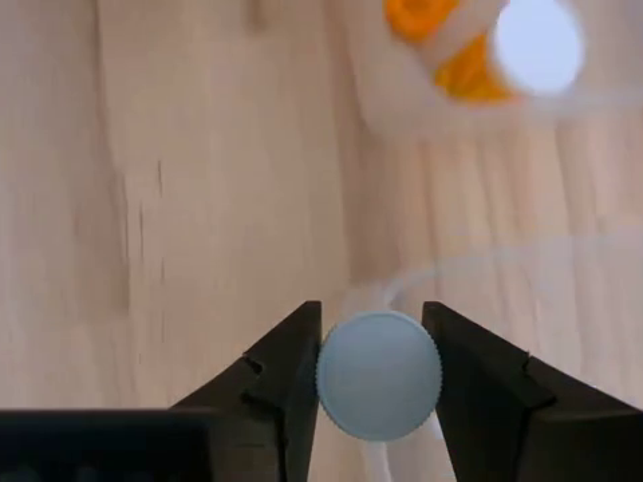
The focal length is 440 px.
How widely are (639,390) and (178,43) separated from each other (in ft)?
1.134

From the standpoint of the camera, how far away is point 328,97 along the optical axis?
238mm

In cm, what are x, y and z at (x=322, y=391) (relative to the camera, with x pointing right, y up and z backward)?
(0.0, -2.9, -8.4)

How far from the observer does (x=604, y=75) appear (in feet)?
0.917

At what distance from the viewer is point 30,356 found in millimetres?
199

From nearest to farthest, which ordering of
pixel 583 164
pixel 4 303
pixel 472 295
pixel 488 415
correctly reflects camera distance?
pixel 488 415 < pixel 4 303 < pixel 472 295 < pixel 583 164

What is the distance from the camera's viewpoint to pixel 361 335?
0.288 feet

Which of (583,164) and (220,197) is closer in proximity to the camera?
(220,197)

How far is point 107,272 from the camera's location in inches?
8.21

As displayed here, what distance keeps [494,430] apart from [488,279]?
0.197 meters

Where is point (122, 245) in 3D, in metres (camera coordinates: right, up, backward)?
(-0.095, -0.002, -0.211)

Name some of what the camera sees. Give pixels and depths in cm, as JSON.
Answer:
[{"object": "white cap", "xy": [537, 46], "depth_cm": 18.4}]

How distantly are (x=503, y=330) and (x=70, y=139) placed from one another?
252 millimetres

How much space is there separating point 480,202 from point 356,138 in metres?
0.083

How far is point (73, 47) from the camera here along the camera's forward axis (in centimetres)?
21.2

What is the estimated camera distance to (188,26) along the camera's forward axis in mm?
224

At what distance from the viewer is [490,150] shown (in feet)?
0.844

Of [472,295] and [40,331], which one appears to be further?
[472,295]
